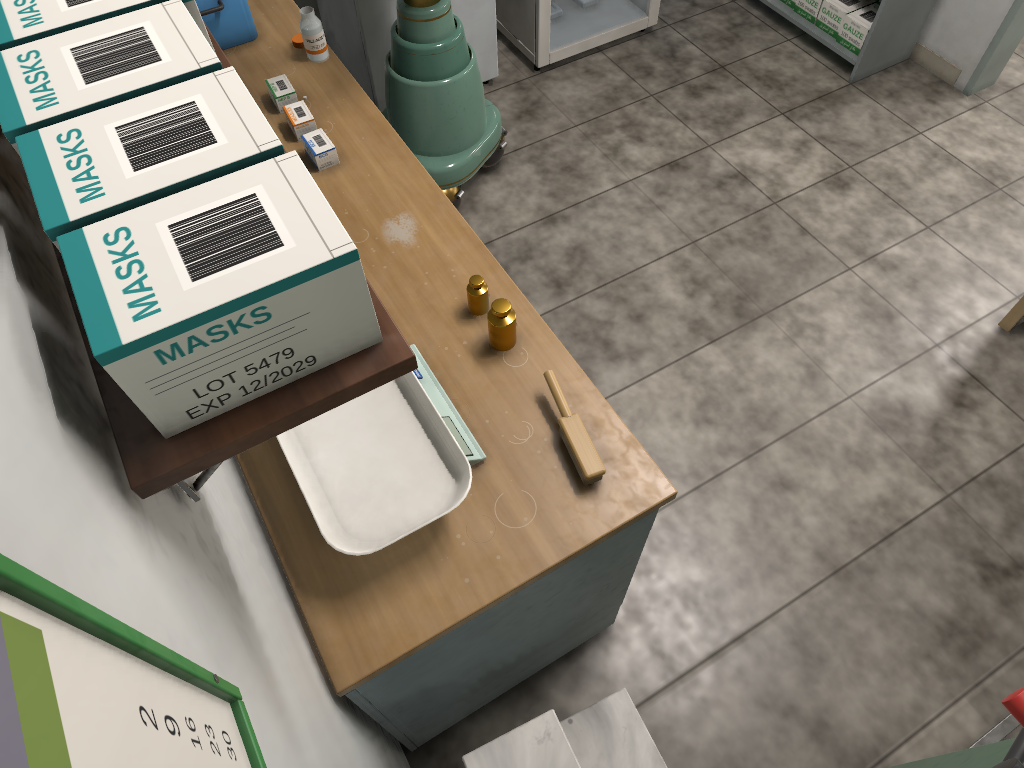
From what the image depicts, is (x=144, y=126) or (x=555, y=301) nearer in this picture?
(x=144, y=126)

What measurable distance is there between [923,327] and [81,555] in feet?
8.629

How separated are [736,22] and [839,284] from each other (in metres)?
1.669

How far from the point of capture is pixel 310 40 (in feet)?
6.356

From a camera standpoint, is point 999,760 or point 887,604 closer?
point 999,760

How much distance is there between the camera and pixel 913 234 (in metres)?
2.687

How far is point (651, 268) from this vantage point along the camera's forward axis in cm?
261.9

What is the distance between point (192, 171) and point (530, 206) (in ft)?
7.506

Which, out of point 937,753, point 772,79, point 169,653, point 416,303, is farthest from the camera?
point 772,79

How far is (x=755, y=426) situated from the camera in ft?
7.386

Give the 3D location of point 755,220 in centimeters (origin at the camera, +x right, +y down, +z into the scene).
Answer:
(93.2, -62.6, 274.2)

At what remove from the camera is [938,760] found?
48.11 inches

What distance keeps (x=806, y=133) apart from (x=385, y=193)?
211.1cm

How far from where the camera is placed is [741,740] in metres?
1.769

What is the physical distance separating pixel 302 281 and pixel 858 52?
3.363 metres

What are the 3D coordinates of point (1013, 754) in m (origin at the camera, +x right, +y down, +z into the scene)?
(0.600, 0.444, 0.858)

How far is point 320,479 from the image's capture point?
1.227m

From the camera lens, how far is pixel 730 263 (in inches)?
103.34

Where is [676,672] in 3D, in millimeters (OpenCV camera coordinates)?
(427, 748, 1858)

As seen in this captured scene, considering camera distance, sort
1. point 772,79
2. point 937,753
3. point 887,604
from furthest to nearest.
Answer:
point 772,79 > point 887,604 > point 937,753

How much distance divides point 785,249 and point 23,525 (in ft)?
8.755

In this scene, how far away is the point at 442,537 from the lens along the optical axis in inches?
48.46

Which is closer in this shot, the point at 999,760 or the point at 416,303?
the point at 999,760
